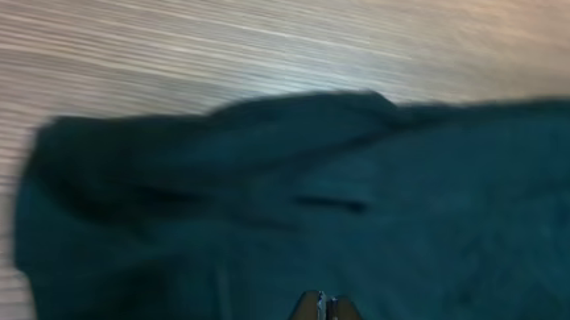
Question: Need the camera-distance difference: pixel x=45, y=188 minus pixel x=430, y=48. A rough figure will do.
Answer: -2 in

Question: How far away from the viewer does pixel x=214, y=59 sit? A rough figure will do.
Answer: 12 in

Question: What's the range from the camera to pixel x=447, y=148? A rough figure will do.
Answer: 12 in

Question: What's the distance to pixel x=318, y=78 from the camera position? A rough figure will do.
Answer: 12 in

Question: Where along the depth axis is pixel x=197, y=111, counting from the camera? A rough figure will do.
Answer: 11 in

